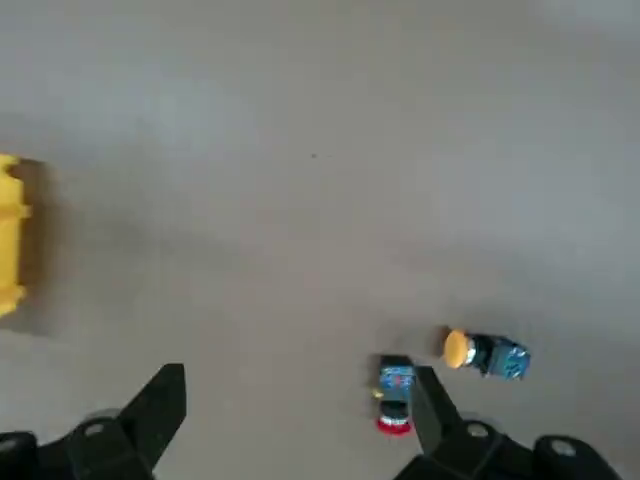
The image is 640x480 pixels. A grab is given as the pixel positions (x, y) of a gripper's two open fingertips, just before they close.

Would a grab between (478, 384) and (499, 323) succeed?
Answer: Yes

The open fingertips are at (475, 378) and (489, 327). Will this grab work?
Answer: Yes

